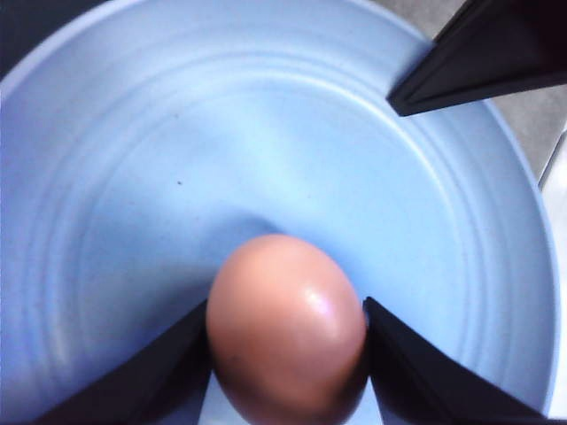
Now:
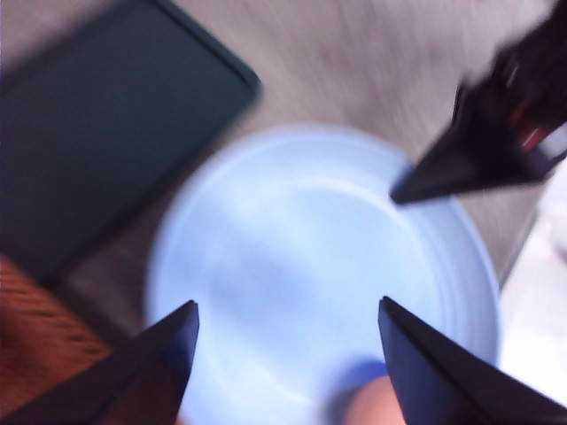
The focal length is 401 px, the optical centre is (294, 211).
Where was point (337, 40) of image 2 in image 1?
out of view
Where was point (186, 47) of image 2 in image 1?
out of view
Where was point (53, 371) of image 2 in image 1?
out of view
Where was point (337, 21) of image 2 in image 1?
out of view
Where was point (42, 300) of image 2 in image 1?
out of view
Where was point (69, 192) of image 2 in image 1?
out of view
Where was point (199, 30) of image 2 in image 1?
out of view
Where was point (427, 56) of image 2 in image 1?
out of view
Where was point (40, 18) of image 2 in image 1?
out of view
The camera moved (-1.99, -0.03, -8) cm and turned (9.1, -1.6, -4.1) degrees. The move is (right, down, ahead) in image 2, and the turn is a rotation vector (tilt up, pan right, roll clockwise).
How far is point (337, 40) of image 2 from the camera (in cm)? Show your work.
Match in image 1: out of view, so can't triangulate
Depth ≈ 42.7 cm
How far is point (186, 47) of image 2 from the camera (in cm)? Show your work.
Match in image 1: out of view, so can't triangulate
Depth ≈ 38.0 cm
